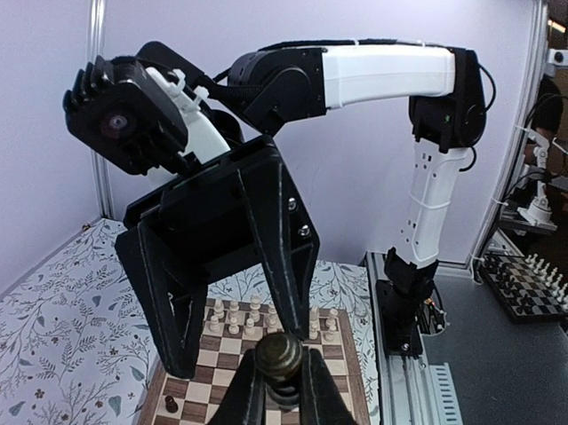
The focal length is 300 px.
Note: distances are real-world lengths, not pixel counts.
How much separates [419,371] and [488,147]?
499mm

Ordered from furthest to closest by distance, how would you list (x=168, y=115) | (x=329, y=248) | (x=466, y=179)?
(x=329, y=248) → (x=466, y=179) → (x=168, y=115)

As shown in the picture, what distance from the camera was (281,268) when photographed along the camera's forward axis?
117 mm

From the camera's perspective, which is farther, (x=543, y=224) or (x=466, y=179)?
(x=543, y=224)

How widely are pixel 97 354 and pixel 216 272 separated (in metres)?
0.360

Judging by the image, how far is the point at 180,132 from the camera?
4.68 inches

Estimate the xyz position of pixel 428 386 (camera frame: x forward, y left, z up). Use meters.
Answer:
(0.384, -0.225, -0.272)

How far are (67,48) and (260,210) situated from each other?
73.1 cm

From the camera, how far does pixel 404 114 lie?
593 mm

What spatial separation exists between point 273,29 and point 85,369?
70.3cm

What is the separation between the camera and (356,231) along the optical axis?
71.9 centimetres

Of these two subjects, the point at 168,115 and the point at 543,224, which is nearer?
the point at 168,115

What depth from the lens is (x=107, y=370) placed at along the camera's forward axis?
0.354 m

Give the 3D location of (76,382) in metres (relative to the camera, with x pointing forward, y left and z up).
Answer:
(0.320, 0.298, -0.249)

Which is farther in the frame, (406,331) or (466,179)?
(466,179)

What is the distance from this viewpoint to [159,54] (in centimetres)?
18.1

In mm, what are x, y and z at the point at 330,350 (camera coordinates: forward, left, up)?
(422, -70, -209)

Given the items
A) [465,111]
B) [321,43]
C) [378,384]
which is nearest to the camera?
[321,43]

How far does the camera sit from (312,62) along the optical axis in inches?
8.31

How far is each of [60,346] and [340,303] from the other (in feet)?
1.664

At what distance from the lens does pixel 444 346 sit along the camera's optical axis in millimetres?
460

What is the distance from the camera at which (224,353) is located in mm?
399

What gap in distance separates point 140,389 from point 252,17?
2.294ft
